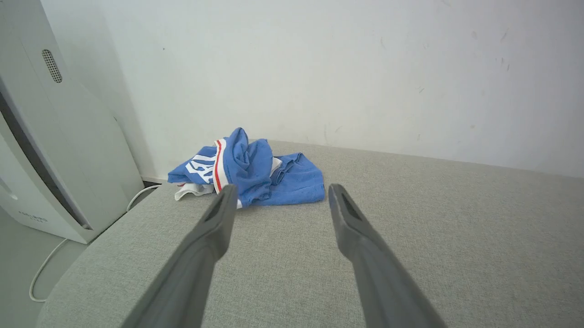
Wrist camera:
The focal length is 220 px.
Query: From the camera, how far is the white appliance located at x=50, y=150?
a: 61.0 cm b: 456.5 cm c: 119.3 cm d: 233.4 cm
Result: a
Query: What's the z-distance of the garment located at x=256, y=175 from the camera?
a: 342.6 cm b: 73.5 cm c: 34.0 cm d: 158.7 cm
Result: c
Query: What is the distance between the white appliance located at x=50, y=150 and the garment located at x=256, y=175, measured point to point?
a: 258.6 cm b: 106.4 cm c: 165.9 cm d: 68.3 cm
Result: d
Query: What is the depth value of the surface at x=385, y=27?
a: 32.4 cm b: 54.2 cm
Result: b
Query: How far does the surface at x=100, y=264 sit from the surface at x=385, y=27?
a: 12.9 cm b: 70.9 cm c: 22.7 cm d: 40.1 cm
Result: b
Query: I want to know how far the surface at x=494, y=193 is from the camera.
a: 20.4 cm b: 64.1 cm c: 36.2 cm
Result: c
